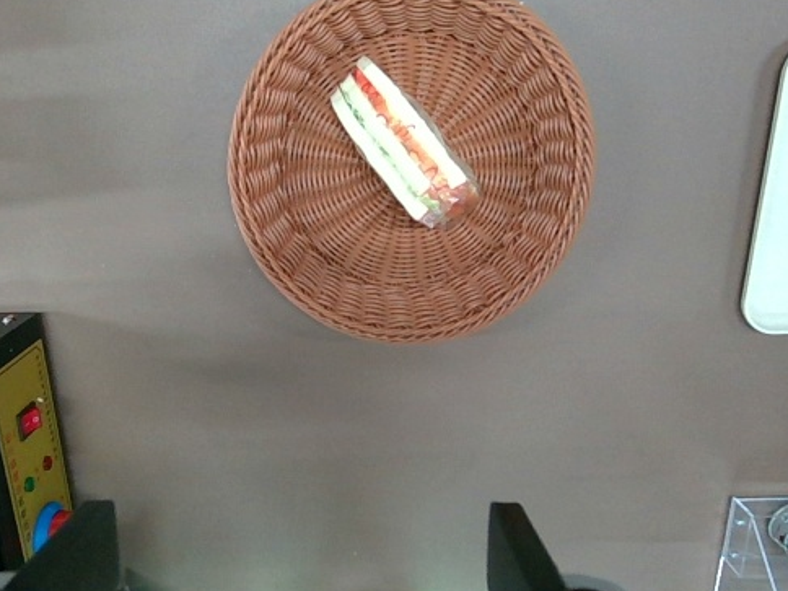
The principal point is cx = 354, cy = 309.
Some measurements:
Operator: Estimate the camera-relative 3D coordinates of the sandwich. Units: inches. Axes: x right, y up, z backward.
Robot: (1.3, 4.7, -18.0)
